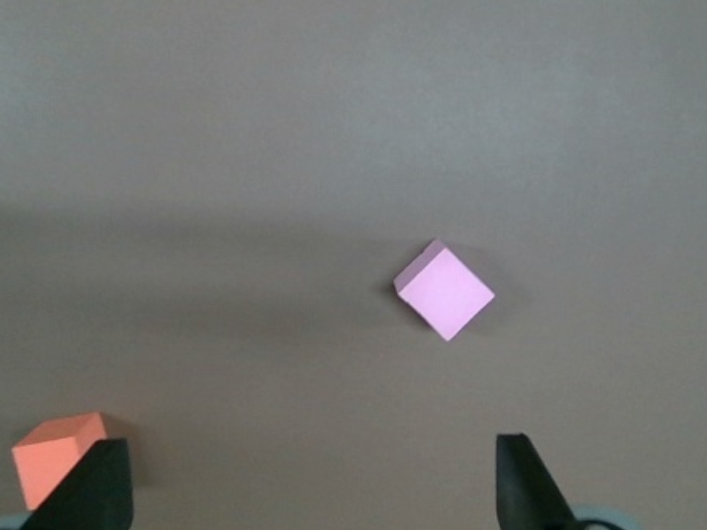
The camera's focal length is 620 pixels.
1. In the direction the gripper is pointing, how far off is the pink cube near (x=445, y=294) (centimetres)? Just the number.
37.6
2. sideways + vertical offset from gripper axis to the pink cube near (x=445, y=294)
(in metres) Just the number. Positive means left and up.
(-0.094, -0.052)
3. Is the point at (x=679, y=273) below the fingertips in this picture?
no
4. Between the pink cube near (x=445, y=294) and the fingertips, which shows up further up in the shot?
the pink cube near (x=445, y=294)
